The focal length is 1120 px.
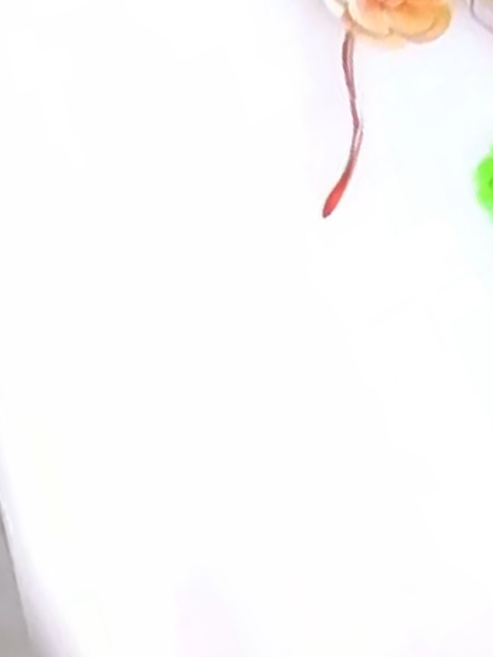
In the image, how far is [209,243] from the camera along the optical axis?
1.704 feet

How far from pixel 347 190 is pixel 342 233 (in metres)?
0.02

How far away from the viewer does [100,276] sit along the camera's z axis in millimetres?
514

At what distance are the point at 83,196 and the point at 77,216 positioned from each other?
10 millimetres

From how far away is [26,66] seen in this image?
0.49 meters

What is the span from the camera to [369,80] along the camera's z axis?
54.7cm

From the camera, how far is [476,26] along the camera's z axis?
1.864 ft

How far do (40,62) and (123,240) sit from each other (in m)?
0.09

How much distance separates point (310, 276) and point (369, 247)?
3.0 cm

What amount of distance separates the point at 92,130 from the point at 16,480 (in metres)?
0.16

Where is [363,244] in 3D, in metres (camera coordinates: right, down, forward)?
(0.053, -0.038, 0.509)

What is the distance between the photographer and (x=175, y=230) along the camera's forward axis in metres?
0.52

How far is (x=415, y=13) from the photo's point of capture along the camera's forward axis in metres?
0.57

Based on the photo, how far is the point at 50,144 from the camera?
51.2 centimetres

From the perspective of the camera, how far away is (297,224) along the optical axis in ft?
1.68

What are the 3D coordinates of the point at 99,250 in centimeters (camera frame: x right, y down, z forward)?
(-6.8, -3.6, 51.7)

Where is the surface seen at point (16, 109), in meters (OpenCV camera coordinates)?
(-0.105, -0.100, 0.500)

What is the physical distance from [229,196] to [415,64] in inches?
4.89
